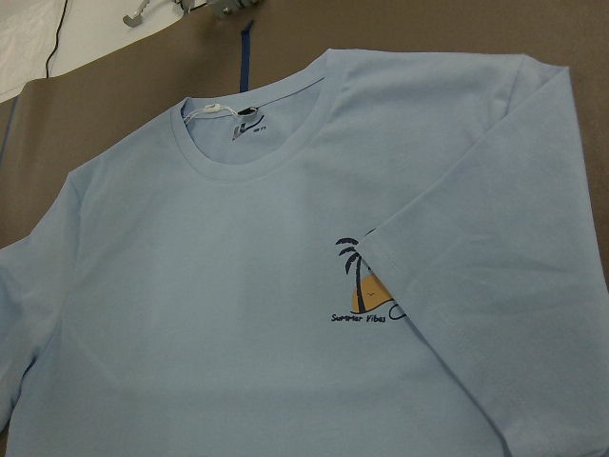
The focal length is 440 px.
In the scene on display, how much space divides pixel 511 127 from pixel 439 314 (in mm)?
141

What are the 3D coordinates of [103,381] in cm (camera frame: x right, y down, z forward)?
(-18.0, 13.7, 39.1)

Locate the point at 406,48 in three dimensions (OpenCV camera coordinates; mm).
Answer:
(85, -151, 371)

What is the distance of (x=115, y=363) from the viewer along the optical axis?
391mm

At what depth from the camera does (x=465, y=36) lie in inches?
13.79

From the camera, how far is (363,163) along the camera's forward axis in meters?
0.35

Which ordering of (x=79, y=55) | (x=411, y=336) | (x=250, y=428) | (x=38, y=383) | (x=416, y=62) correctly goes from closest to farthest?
1. (x=411, y=336)
2. (x=250, y=428)
3. (x=416, y=62)
4. (x=38, y=383)
5. (x=79, y=55)

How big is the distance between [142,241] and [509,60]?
13.95 inches

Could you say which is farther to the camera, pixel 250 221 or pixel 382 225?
pixel 250 221

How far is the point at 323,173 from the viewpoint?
1.196 ft

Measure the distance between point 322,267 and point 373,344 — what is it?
0.229 ft

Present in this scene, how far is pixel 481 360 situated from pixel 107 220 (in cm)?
37.9

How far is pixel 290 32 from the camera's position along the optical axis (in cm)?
43.5

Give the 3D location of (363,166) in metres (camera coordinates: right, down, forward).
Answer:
(0.046, -0.049, 0.351)

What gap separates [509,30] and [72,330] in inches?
18.37

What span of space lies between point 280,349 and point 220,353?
5.4 cm

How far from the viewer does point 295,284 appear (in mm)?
342

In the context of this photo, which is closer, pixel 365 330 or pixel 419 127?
pixel 365 330

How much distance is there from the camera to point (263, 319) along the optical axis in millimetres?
343

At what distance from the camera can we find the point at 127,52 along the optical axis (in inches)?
21.59

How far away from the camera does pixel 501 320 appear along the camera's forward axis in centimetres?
26.9

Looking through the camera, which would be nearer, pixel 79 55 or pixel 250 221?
pixel 250 221

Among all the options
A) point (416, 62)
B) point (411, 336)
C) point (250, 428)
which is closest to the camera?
point (411, 336)
